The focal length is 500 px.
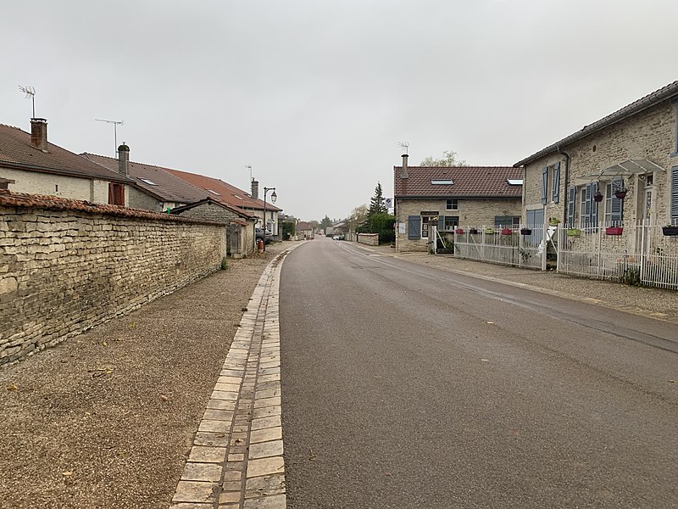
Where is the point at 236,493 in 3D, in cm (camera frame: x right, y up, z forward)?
(-61, -142, 301)

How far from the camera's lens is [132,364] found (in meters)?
5.44

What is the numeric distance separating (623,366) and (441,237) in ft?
93.2

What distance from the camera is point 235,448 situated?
3.63m

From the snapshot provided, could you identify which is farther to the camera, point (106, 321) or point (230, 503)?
point (106, 321)

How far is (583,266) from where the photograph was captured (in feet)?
51.5

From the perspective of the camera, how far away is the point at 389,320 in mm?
8500

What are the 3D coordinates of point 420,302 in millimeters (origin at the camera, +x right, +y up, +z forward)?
(1731, -1014, 10664)

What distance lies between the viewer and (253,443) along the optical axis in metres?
3.70

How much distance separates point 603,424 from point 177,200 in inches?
1427

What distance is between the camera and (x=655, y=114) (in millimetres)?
15117

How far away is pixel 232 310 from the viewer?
31.9 feet

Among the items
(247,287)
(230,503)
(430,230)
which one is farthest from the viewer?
(430,230)

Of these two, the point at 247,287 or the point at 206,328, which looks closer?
the point at 206,328

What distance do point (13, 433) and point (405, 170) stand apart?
3721cm

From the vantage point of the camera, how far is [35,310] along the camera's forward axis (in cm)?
564

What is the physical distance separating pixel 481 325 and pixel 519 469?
5002mm

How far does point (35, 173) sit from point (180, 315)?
1871cm

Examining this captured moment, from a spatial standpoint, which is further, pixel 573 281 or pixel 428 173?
pixel 428 173

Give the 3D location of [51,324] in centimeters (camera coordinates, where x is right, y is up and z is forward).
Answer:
(-340, -83, 596)

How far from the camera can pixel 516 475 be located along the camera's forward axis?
3.07 m

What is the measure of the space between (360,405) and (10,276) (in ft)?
12.5

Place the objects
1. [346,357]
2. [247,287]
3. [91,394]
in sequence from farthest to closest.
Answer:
[247,287], [346,357], [91,394]
